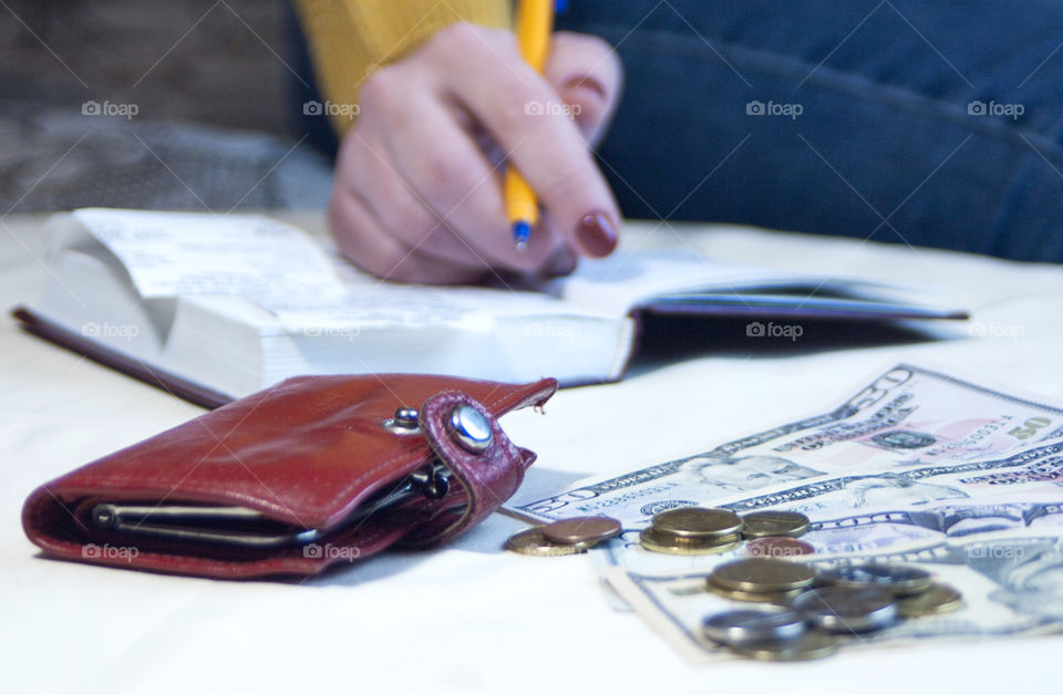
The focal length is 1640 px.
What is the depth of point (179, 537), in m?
0.34
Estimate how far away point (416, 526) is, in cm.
35.0
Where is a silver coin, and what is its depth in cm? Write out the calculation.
Location: (754, 626)
Edges: (704, 628), (807, 624)
Apparent size = √((807 - 704)² + (628 - 624)²) = 103 px
Physical size ≈ 1.8 cm
Distance = focal length · physical size / apparent size = 1640 · 1.8 / 103 = 28.7 cm
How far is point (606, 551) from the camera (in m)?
0.34
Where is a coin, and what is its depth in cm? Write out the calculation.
Location: (763, 576)
Edges: (709, 577), (815, 576)
Apparent size = √((815 - 709)² + (577 - 576)²) = 106 px
Physical size ≈ 2.0 cm
Distance = focal length · physical size / apparent size = 1640 · 2.0 / 106 = 30.9 cm
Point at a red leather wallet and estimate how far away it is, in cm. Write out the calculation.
Location: (292, 480)
Edges: (27, 529), (549, 396)
Apparent size = √((549 - 27)² + (529 - 396)²) = 539 px
Physical size ≈ 11.2 cm
Distance = focal length · physical size / apparent size = 1640 · 11.2 / 539 = 34.1 cm
